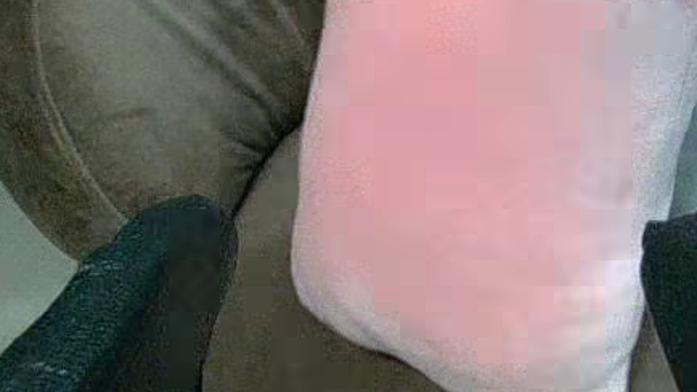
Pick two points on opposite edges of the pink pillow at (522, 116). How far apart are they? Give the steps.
Physical span: about 21.7 cm
Edges: (313, 76), (679, 147)
Span in the image = sqrt((679 - 313)^2 + (147 - 76)^2) = 373 px
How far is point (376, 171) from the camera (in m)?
0.38
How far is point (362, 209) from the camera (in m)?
0.39
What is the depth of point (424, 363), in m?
0.41
